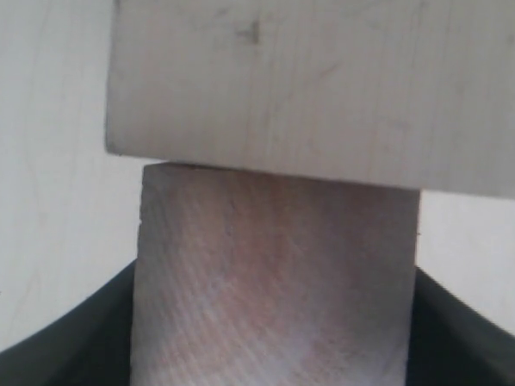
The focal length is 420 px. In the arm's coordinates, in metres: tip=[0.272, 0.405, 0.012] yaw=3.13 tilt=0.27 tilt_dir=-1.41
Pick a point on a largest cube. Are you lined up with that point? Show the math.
Largest cube: at (322, 72)
Going straight down, the gripper lands at: (267, 279)
Gap right in the picture ≈ 0.010 m
Gap up in the picture ≈ 0.052 m
Picture right, in the arm's axes = (cos(yaw), sin(yaw)) = (cos(3.13), sin(3.13)) = (-1.000, 0.012)
Picture up, in the arm's axes = (-sin(yaw), cos(yaw)) = (-0.012, -1.000)
Move = gap right * picture right + gap up * picture up = 0.010 * (-1.000, 0.012) + 0.052 * (-0.012, -1.000) = (-0.011, -0.052) m
New position = tip + move = (0.272, 0.405) + (-0.011, -0.052) = (0.261, 0.353) m
Length of the move = sqrt((-0.011)^2 + (-0.052)^2) = 0.053 m
Lined up (within 0.02 m)? 0.053 >= 0.02, so no
